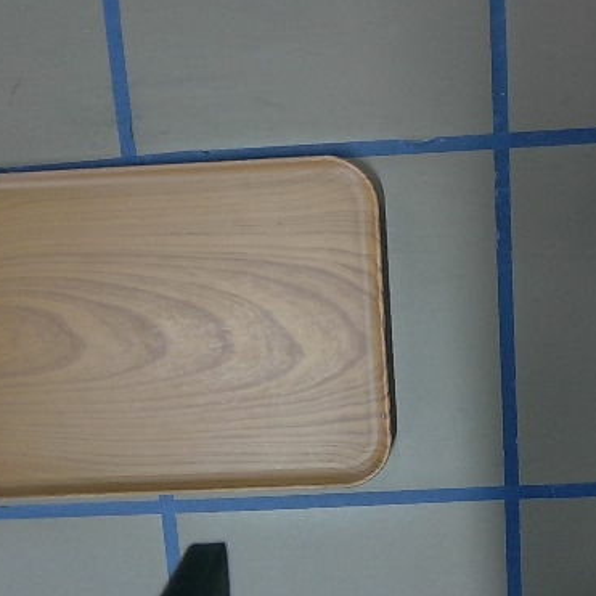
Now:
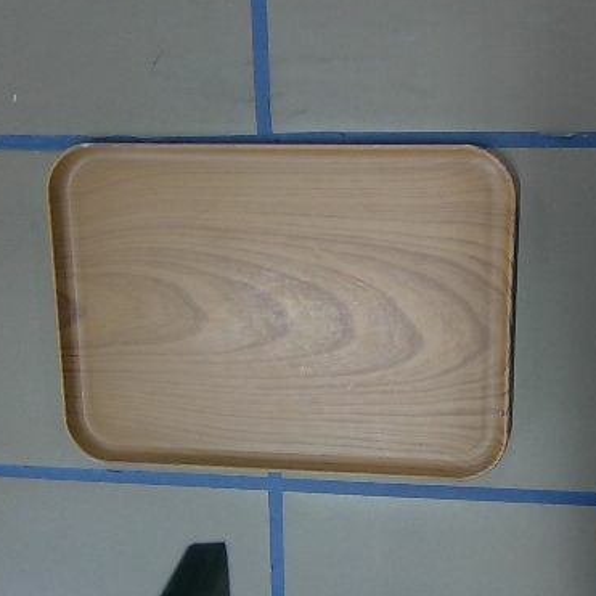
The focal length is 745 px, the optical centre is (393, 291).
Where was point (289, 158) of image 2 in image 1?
[155, 179]
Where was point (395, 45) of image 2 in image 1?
[251, 63]
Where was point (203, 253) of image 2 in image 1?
[75, 279]
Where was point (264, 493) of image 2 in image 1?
[157, 517]
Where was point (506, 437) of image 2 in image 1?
[391, 440]
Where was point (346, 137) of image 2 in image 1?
[210, 155]
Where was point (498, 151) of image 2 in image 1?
[359, 161]
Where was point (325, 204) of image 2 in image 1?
[194, 223]
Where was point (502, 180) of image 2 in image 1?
[364, 188]
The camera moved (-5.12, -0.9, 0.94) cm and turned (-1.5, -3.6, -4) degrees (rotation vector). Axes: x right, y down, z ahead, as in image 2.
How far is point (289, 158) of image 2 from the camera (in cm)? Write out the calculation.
In image 1: (155, 179)
Lens distortion: small
Without the rotation = (155, 179) rotated by (1.5, 3.6, 4) degrees = (214, 147)
Parallax in x = 214 - 289 = -75 px
Pixels from centre = 214 - 393 = -179 px
Depth = (focal length * move right - pixels from centre * move ahead) / parallax = (745 * (-5.12) - (-179) * 0.94) / (-75) = (-3814.4 - (-168.26)) / (-75) = -3646.14 / (-75) = 48.6 cm
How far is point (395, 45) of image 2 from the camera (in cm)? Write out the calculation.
In image 1: (251, 63)
Lens distortion: small
Without the rotation = (251, 63) rotated by (1.5, 3.6, 4) degrees = (315, 36)
Parallax in x = 315 - 395 = -80 px
Pixels from centre = 315 - 393 = -78 px
Depth = (focal length * move right - pixels from centre * move ahead) / parallax = (745 * (-5.12) - (-78) * 0.94) / (-80) = (-3814.4 - (-73.32)) / (-80) = -3741.08 / (-80) = 46.8 cm
